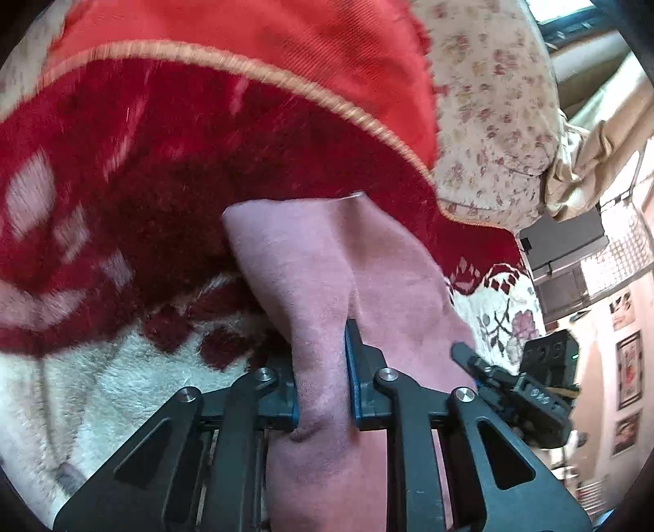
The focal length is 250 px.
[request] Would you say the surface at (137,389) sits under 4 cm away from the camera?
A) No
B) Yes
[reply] A
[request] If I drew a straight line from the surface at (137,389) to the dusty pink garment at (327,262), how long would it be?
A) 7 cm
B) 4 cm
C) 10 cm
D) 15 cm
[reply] C
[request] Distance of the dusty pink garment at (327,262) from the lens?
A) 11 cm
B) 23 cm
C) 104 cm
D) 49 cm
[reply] A
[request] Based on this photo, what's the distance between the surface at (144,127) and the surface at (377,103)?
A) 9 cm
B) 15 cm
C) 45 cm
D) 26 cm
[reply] B
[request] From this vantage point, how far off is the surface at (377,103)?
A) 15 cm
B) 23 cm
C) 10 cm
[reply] A
